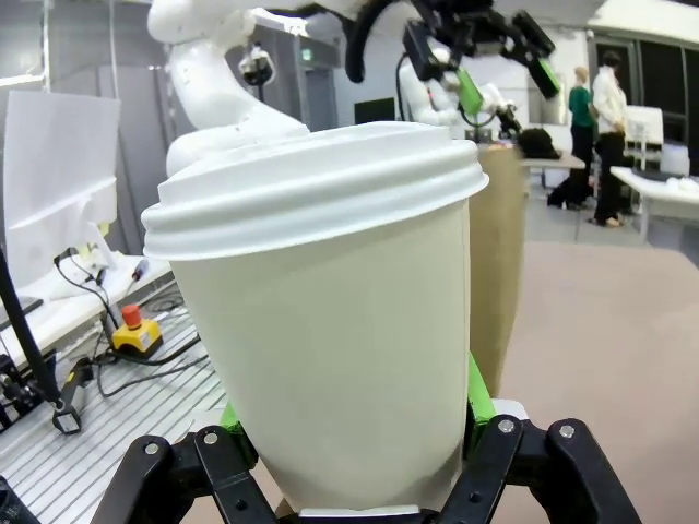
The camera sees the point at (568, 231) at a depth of 325.0 cm.
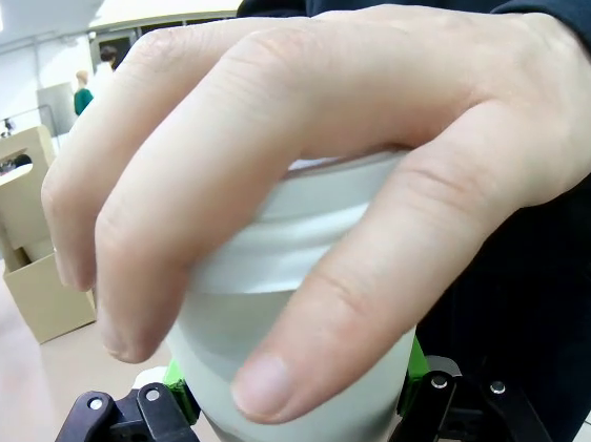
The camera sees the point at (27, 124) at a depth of 475.5 cm.
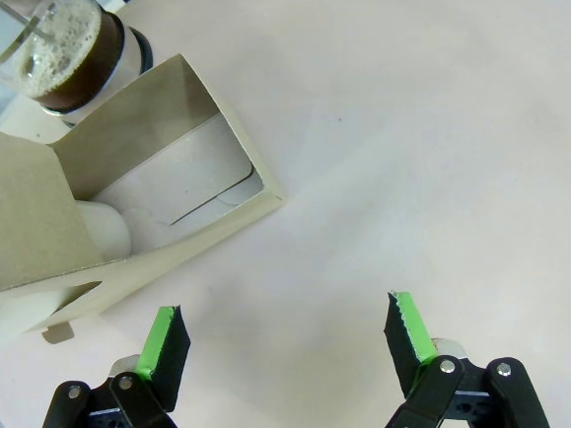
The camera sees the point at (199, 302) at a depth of 24.7 cm.
